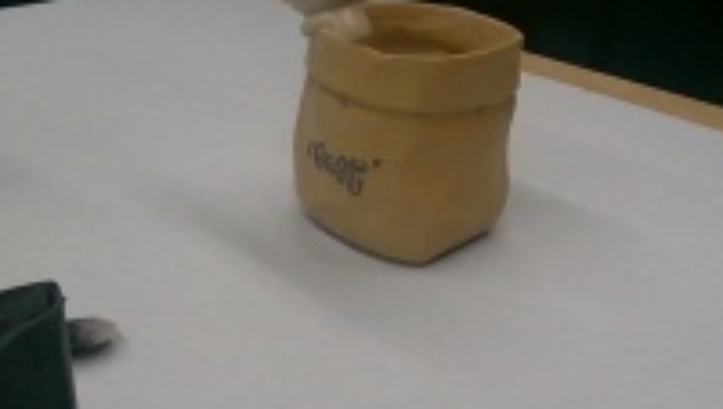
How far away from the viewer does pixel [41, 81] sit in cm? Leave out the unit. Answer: 46
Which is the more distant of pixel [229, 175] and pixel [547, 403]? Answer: pixel [229, 175]
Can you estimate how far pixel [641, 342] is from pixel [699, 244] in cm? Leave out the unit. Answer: 8
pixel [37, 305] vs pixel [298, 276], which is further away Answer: pixel [298, 276]
